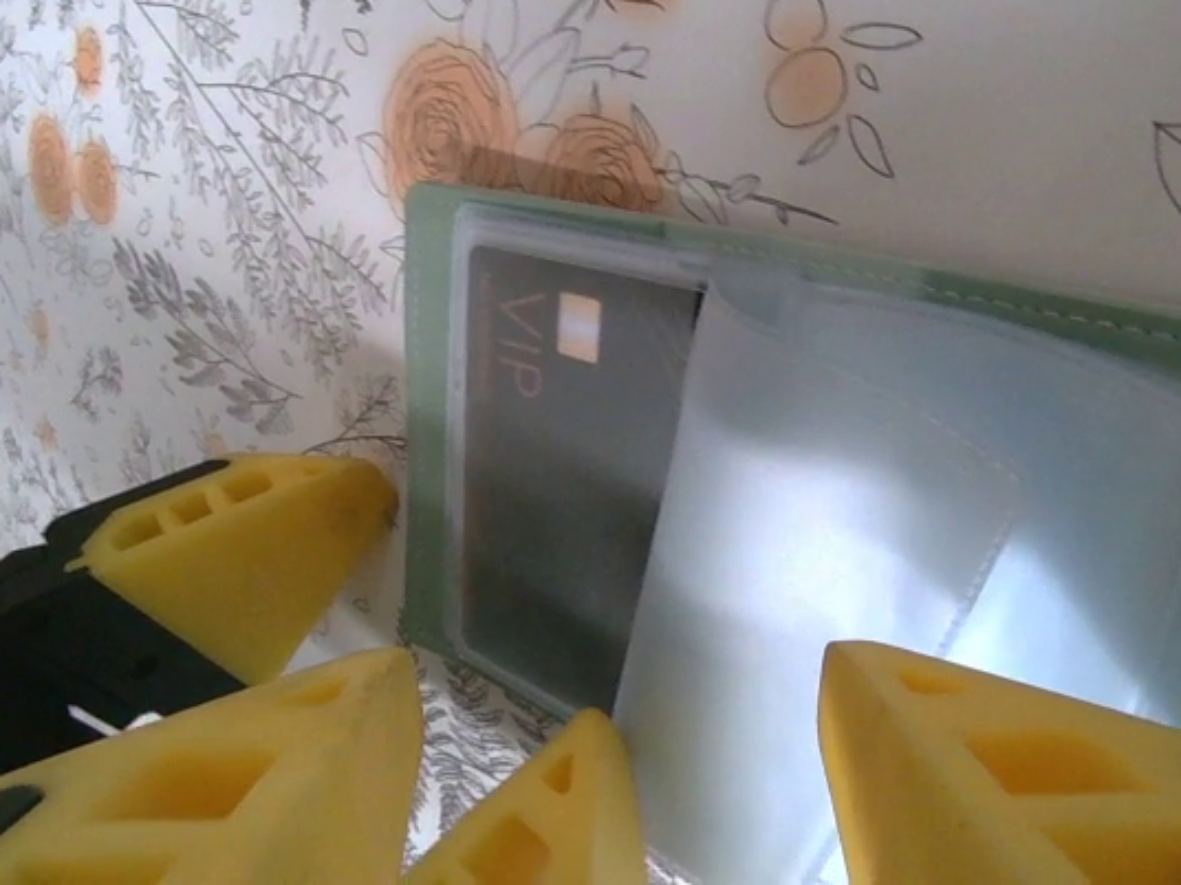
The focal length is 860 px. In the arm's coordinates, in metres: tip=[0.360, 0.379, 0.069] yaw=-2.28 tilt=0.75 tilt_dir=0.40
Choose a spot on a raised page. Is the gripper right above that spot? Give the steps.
Raised page: at (847, 577)
Going straight down, the gripper lands at: (789, 577)
Offset right in the image ≈ 0.008 m
Offset up in the image ≈ 0.002 m
Image right, in the arm's axes = (cos(yaw), sin(yaw)) = (cos(-2.28), sin(-2.28)) = (-0.651, -0.759)
Image up, in the arm's axes = (-sin(yaw), cos(yaw)) = (0.759, -0.651)
Move = offset right * image right + offset up * image up = 0.008 * (-0.651, -0.759) + 0.002 * (0.759, -0.651) = (-0.004, -0.007) m
New position = tip + move = (0.360, 0.379) + (-0.004, -0.007) = (0.356, 0.372) m
Length of the move = sqrt((-0.004)^2 + (-0.007)^2) = 0.008 m
Lined up (within 0.02 m)? 0.008 < 0.02, so yes
